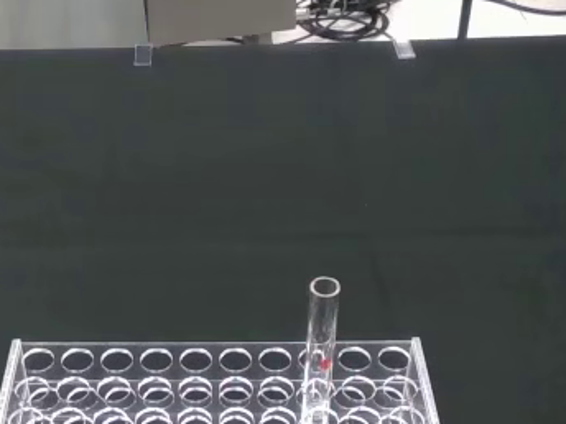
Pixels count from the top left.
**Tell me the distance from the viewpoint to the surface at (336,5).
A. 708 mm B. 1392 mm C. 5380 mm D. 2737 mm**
D. 2737 mm

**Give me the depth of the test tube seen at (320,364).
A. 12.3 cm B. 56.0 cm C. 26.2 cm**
B. 56.0 cm

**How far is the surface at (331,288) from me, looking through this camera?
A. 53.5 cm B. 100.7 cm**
A. 53.5 cm

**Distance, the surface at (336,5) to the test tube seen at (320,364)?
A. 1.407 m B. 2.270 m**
B. 2.270 m

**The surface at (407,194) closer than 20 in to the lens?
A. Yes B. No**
B. No

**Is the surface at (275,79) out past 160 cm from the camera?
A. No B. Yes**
A. No

